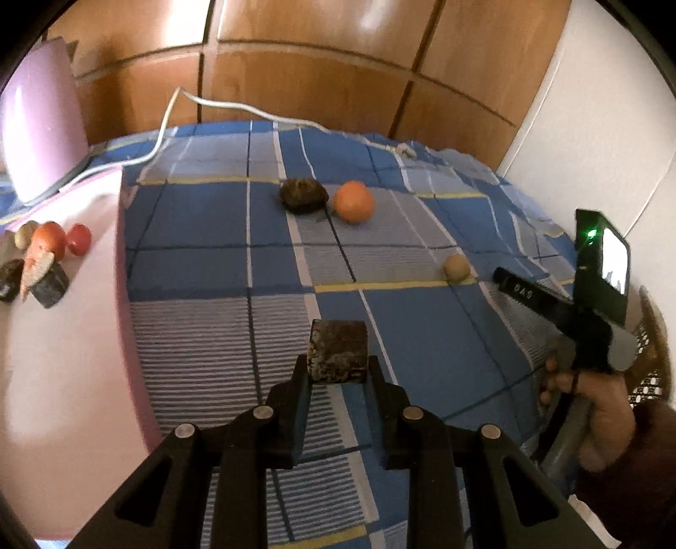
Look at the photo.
Measure the straight-line distance from the orange at (x=354, y=202) to the dark cube at (x=337, y=357).
approximately 15.8 cm

What depth does the camera see the dark cube at (x=337, y=357) at?
approximately 10.4 cm

In this image, is the small tan fruit at (x=456, y=267) over 36 cm away from the camera? (yes/no)
no

What's the camera-distance offset of point (x=279, y=144) beyond point (x=494, y=341)?
approximately 13.6 cm

Now determine: the bed at (x=203, y=338) or the orange at (x=354, y=202), which is farther from the camera?
the orange

How far back from the lens is point (x=308, y=493)?
approximately 9.6 cm

Not the pixel distance, the real one: how far is the bed at (x=203, y=338) from the small tan fruit at (x=456, y=267)?
approximately 20.8 cm

I'd like to know which is nearer the camera: point (x=137, y=149) or point (x=458, y=161).
point (x=137, y=149)

